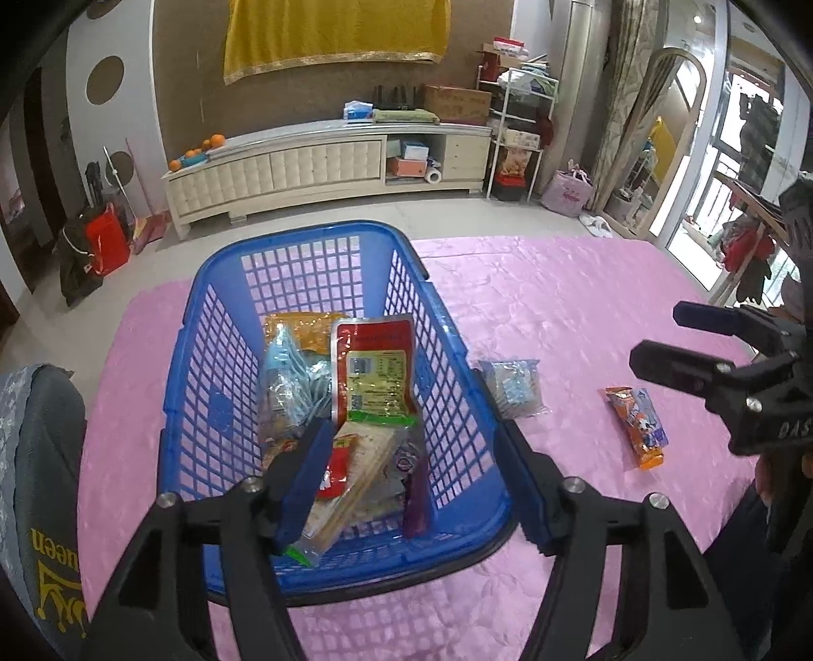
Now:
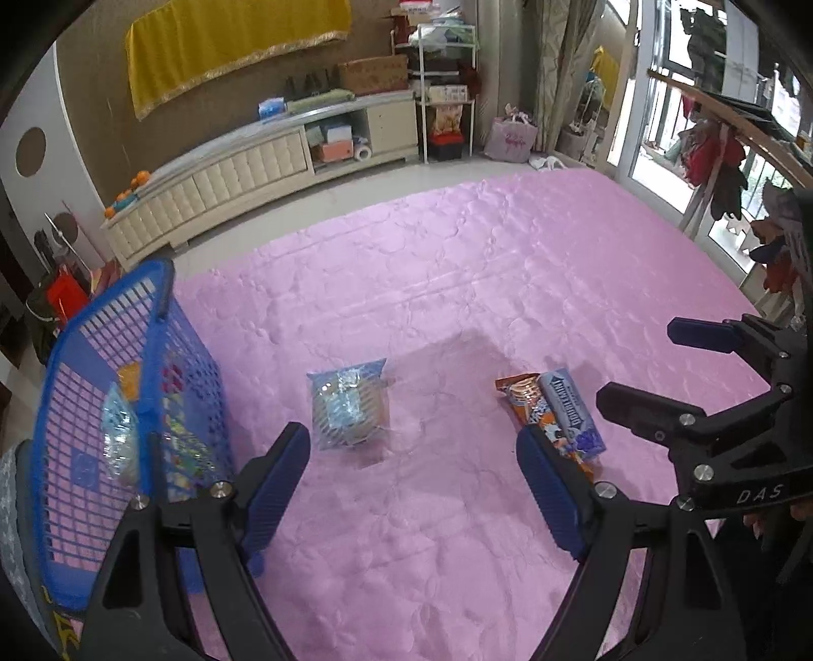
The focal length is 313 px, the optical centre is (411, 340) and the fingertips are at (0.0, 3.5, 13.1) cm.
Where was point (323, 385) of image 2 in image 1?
[500, 370]
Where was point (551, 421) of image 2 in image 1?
[643, 417]
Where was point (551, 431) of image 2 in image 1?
[643, 423]
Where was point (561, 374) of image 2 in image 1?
[643, 391]
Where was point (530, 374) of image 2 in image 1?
[626, 387]
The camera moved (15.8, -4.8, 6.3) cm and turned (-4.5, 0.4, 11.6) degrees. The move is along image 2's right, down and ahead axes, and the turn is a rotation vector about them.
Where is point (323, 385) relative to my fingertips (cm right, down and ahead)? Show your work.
In image 1: (500, 370)
Lens distortion: small
With the camera's turn undone = (500, 370) rotated by (4.5, -0.4, -11.6) degrees = (499, 327)
Shift in x = 499 - 323 = 176 px
Pixels from centre = 499 - 411 = 88 px
Depth = (focal length · move right - pixels from centre · move ahead) / shift = (313 · 15.8 - 88 · 6.3) / 176 = (4945.4 - 554.4) / 176 = 4391 / 176 = 24.9 cm
Right of the camera ≈ -7.3 cm
Down from the camera ≈ 3.7 cm
Offset = (right, down, depth) - fingertips = (-7.3, 3.7, 24.9) - (0.0, 3.5, 13.1) = (-7.3, 0.2, 11.8) cm
Between the fingers? no
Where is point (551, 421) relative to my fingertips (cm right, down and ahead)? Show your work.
In image 1: (643, 417)
Lens distortion: too large to triangulate
Depth ≈ 21.1 cm
Right of the camera ≈ 10.4 cm
Down from the camera ≈ 6.0 cm
Offset = (right, down, depth) - fingertips = (10.4, 6.0, 21.1) - (0.0, 3.5, 13.1) = (10.4, 2.5, 8.0) cm
Between the fingers? no
